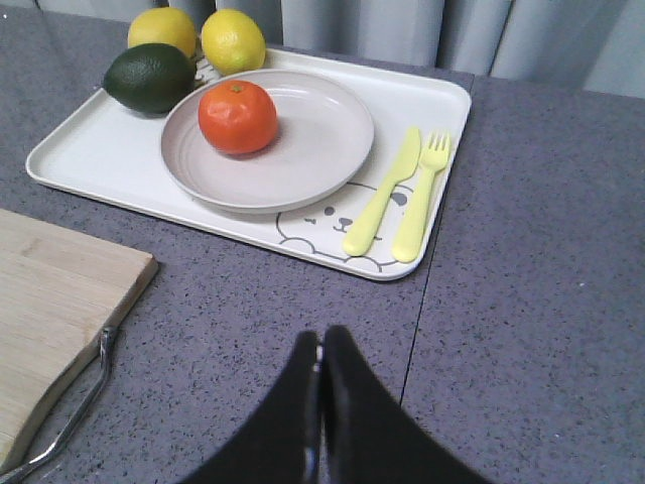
[request] I'd like the distance from the camera to the point at (516, 286). Use cm. Round it.
[reply] 38 cm
[request] I'd like the distance from the camera to the point at (501, 191). Use cm. Round it.
[reply] 44 cm
[request] I'd like the distance from the camera to the point at (566, 457). Use cm. Round it.
[reply] 30 cm
[request] I'd like the distance from the camera to the point at (329, 156). Use cm. Round it.
[reply] 47 cm
[request] I'd like the distance from the camera to the point at (629, 228). Use cm. Round it.
[reply] 41 cm
[request] I'd like the distance from the camera to the point at (230, 449). Use cm. Round it.
[reply] 7 cm
[request] camera to the point at (644, 162) distance pls
Use cm. Round it.
[reply] 46 cm
[request] Estimate the true distance between the point at (230, 449) and the point at (566, 457). Use cm. Round it.
[reply] 30 cm
